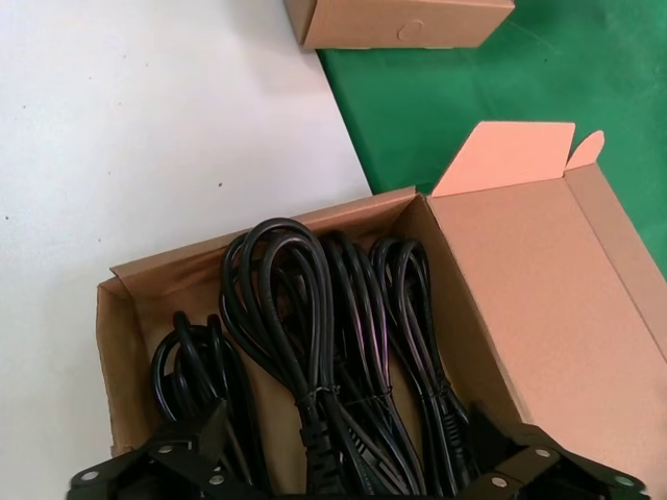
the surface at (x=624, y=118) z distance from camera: 0.401 metres.
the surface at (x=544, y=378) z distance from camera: 0.240 metres.
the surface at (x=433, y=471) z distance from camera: 0.227 metres.
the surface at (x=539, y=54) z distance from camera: 0.395 metres.
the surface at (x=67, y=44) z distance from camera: 0.275 metres.
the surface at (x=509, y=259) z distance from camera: 0.266 metres.
